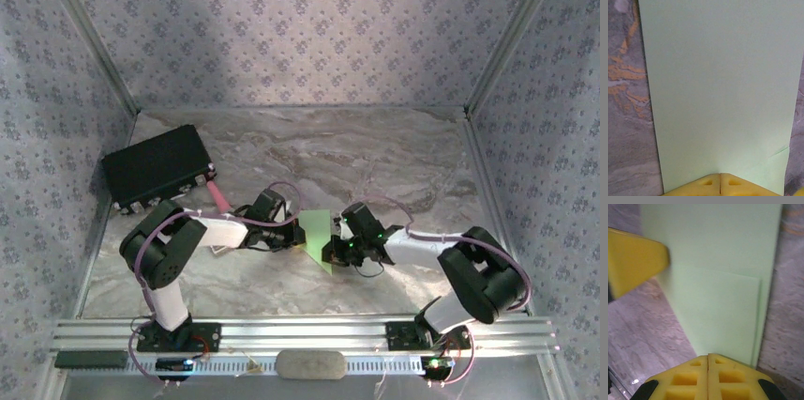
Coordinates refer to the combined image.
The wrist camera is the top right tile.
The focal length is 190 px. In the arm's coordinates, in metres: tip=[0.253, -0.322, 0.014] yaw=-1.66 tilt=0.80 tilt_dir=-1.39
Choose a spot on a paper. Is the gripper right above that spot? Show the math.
Paper: pixel (723, 85)
Where the gripper would land: (716, 182)
Error right in the image ≈ 0.004 m
Error up in the image ≈ 0.049 m
Image right, in the arm's axes = (cos(yaw), sin(yaw)) = (cos(-1.66), sin(-1.66)) = (-0.089, -0.996)
Image up, in the arm's axes = (-sin(yaw), cos(yaw)) = (0.996, -0.089)
Move = error right × image right + error up × image up = 0.004 × (-0.089, -0.996) + 0.049 × (0.996, -0.089) = (0.048, -0.008) m
Goal = tip + move = (0.253, -0.322) + (0.048, -0.008) = (0.301, -0.330) m
Distance to move = √(0.048² + (-0.008)²) = 0.049 m
Lined up (within 0.02 m)? 0.049 ≥ 0.02, so no
